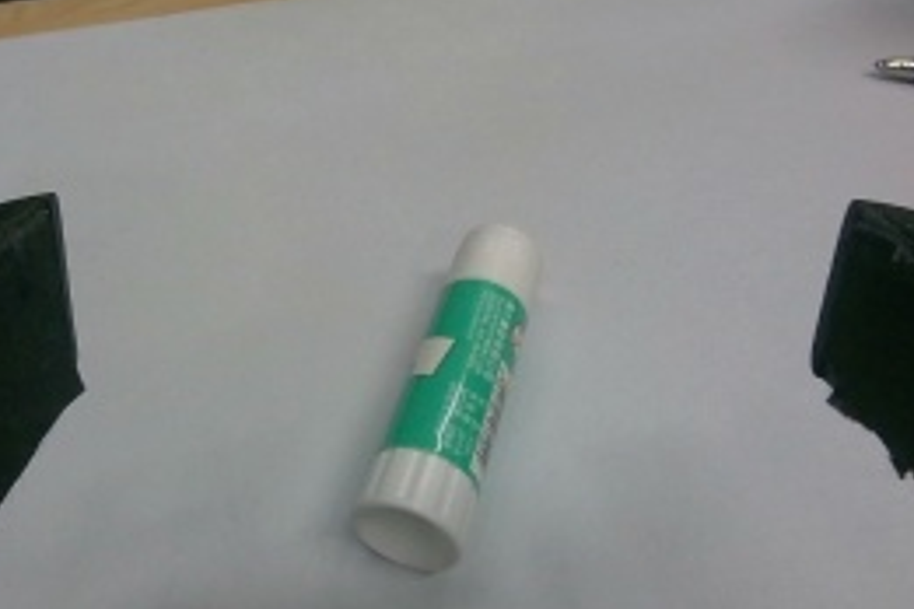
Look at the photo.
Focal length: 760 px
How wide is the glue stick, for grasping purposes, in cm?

2.2

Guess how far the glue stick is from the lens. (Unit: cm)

15.9

